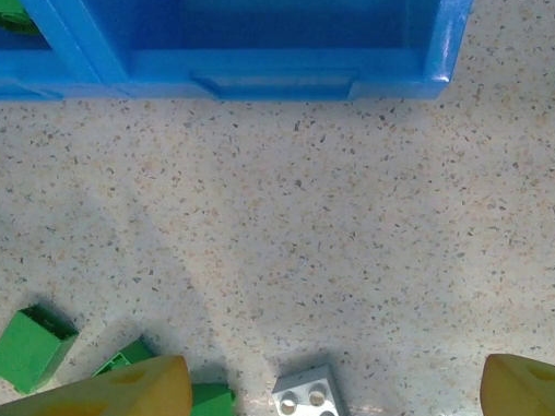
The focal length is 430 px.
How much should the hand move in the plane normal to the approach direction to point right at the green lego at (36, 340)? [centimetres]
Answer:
Left by 16.6 centimetres, down by 9.4 centimetres.
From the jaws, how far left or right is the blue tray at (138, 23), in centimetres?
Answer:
Left by 8.8 centimetres.
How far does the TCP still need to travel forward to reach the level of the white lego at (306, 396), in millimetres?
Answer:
About 93 millimetres.
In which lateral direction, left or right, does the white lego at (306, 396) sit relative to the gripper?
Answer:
Left.
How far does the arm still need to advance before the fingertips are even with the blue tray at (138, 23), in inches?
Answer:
About 5.6 inches.
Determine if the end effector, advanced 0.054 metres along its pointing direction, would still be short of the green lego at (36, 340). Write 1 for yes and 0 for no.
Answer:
1
